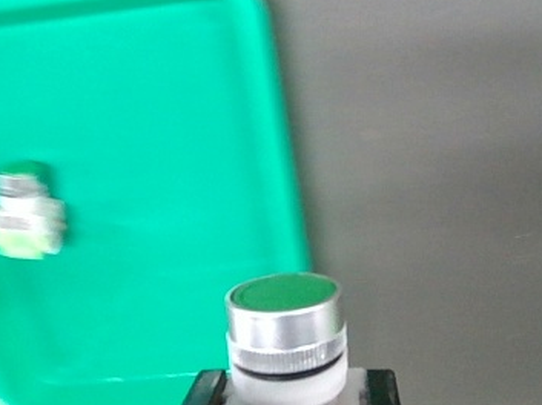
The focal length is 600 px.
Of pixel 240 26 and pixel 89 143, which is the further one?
pixel 89 143

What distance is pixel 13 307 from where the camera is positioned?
19.16 inches

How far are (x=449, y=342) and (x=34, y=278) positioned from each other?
0.325m

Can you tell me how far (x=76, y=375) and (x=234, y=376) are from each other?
417 mm

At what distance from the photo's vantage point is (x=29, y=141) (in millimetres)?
429

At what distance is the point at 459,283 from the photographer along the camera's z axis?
431 mm

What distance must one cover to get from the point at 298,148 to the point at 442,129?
9.8 centimetres

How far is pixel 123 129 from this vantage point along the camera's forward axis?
41.5cm

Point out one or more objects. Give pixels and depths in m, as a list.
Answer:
- light-green button (25, 221): 0.422 m
- grey-bodied green button (286, 353): 0.129 m

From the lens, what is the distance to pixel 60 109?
41.6cm

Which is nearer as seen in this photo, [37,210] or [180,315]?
[37,210]

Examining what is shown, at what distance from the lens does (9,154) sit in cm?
43.6

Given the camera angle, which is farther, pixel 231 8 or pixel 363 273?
pixel 363 273

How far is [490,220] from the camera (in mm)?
407

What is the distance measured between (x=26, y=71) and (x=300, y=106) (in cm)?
18.1

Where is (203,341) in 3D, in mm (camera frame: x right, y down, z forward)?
(-53, 111, 482)

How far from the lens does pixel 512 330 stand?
44.1 centimetres

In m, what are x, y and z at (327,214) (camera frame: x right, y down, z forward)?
(0.041, 0.008, 0.422)
